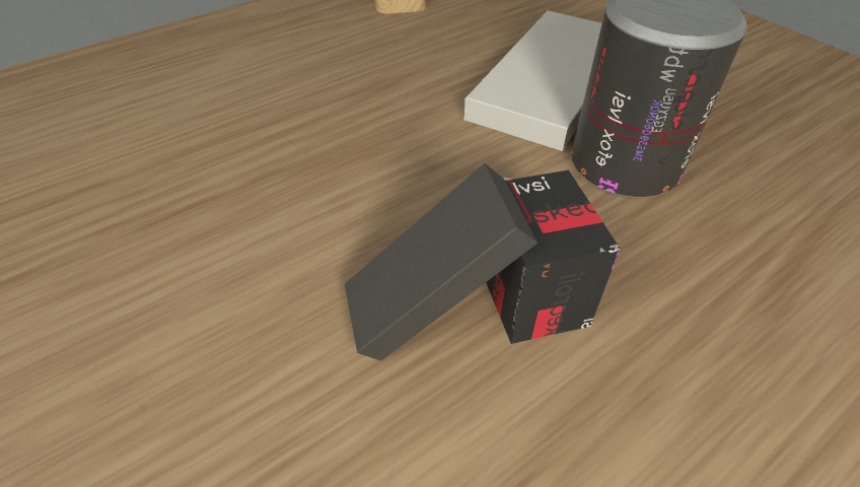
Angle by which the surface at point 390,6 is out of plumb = 0 deg
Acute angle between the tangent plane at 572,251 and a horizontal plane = 0 deg
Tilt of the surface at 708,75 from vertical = 0 deg
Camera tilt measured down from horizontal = 47 deg
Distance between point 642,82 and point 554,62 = 15.0 centimetres
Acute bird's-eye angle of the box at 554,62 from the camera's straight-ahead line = 29 deg
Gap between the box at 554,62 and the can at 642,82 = 0.6 centimetres
